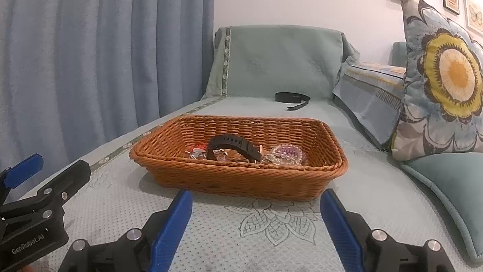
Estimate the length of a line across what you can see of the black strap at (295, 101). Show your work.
Real span ≈ 17.2 cm
Endpoints: (276, 101), (309, 101)
Apparent span = 309 - 276 = 33 px
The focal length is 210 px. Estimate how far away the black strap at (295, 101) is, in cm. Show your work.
Depth = focal length · real span / apparent span = 210 · 17.2 / 33 = 109.5 cm
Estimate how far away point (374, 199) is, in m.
0.264
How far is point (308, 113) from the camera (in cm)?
76.1
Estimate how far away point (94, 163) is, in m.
0.351
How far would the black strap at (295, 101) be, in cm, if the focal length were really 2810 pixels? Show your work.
Depth = focal length · real span / apparent span = 2810 · 17.2 / 33 = 1464.6 cm
